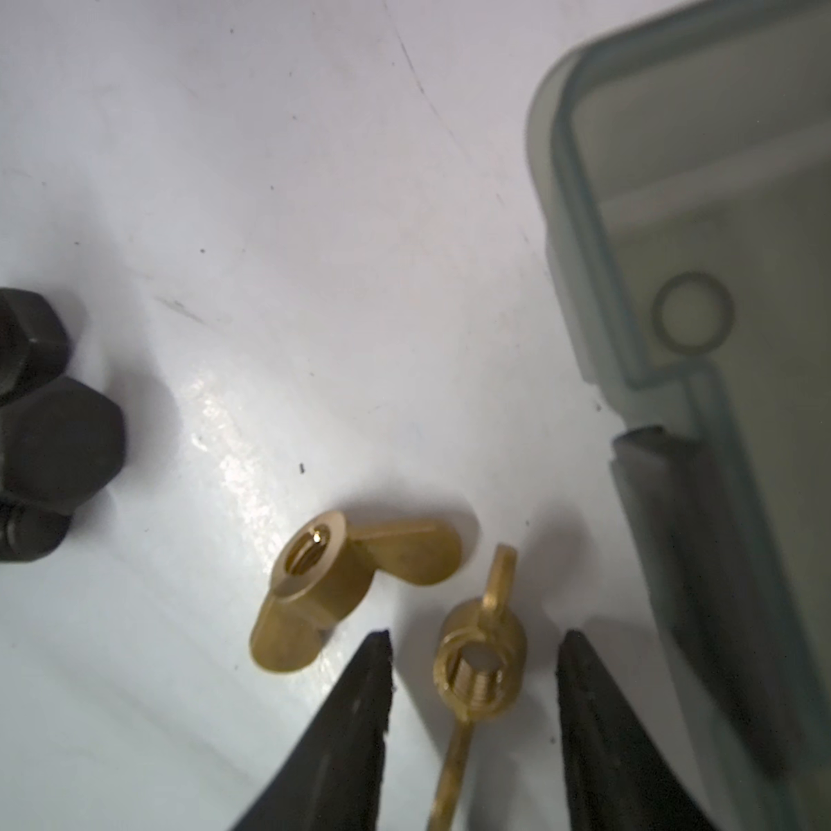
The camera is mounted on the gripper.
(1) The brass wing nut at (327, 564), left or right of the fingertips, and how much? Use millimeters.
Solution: 27 to the left
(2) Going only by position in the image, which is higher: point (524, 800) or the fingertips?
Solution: the fingertips
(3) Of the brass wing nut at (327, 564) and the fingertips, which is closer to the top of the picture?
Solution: the brass wing nut at (327, 564)
